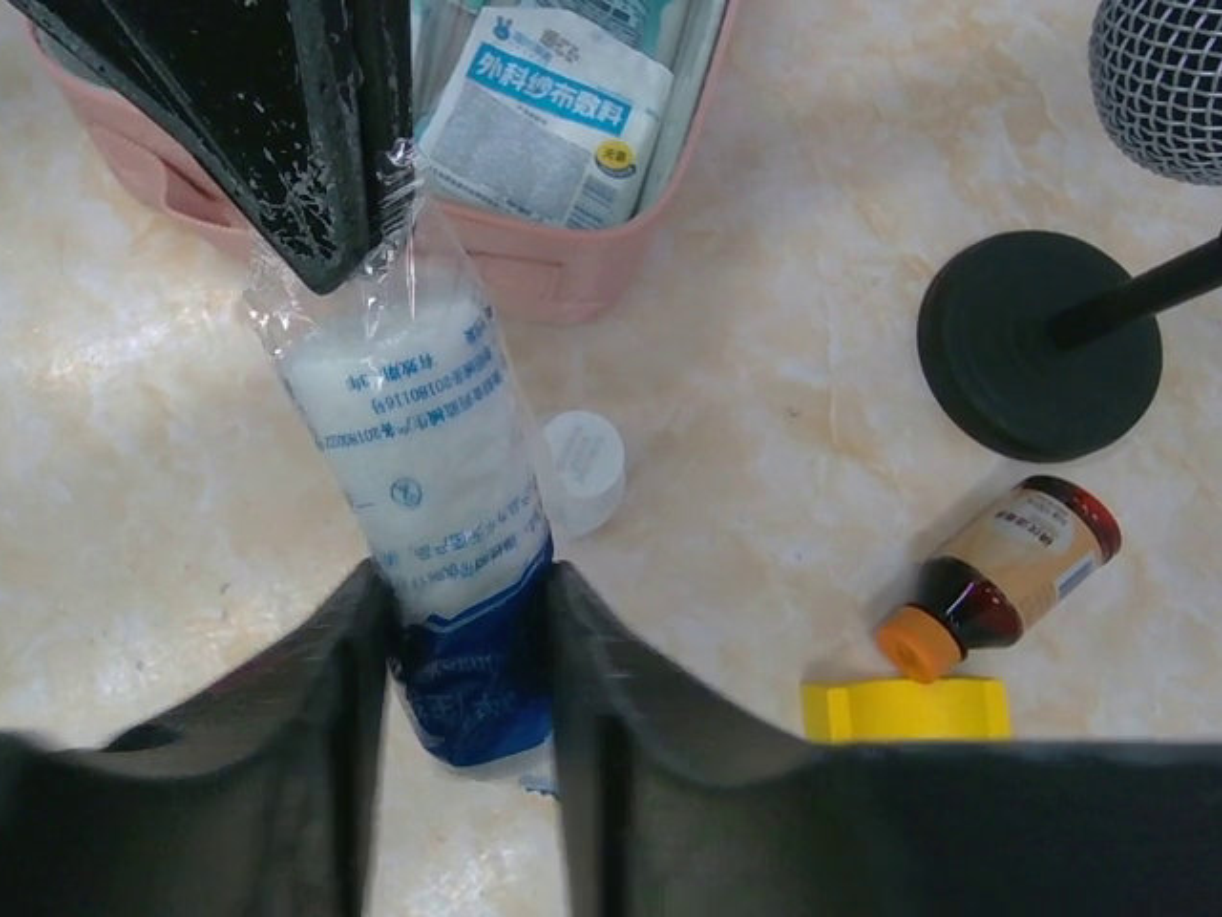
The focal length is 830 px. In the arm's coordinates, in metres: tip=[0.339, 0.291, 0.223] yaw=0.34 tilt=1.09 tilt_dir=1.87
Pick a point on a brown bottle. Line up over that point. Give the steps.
Brown bottle: pixel (1033, 545)
Where the gripper would land: (469, 578)
Error right in the picture ~ 0.237 m
Error up in the picture ~ 0.029 m
Picture right, in the arm's axes = (cos(yaw), sin(yaw)) = (cos(0.34), sin(0.34)) = (0.943, 0.333)
Picture up, in the arm's axes = (-sin(yaw), cos(yaw)) = (-0.333, 0.943)
Move = error right * picture right + error up * picture up = 0.237 * (0.943, 0.333) + 0.029 * (-0.333, 0.943) = (0.214, 0.106) m
New position = tip + move = (0.339, 0.291) + (0.214, 0.106) = (0.553, 0.397) m
Length of the move = sqrt(0.214**2 + 0.106**2) = 0.239 m
Lined up to begin with (within 0.02 m)? 0.239 >= 0.02, so no
